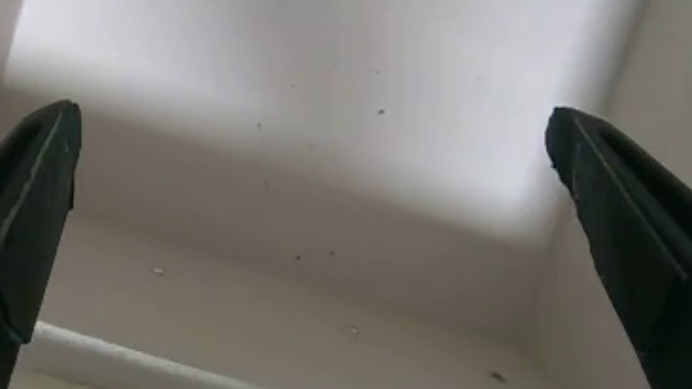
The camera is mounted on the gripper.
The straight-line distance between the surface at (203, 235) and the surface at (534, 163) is 20.1cm.
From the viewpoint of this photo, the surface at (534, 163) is 38.0cm away.
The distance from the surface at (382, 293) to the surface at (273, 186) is 9.4cm.
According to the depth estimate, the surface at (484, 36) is 36.0cm from the camera.
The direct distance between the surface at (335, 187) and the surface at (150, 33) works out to 14.2cm.
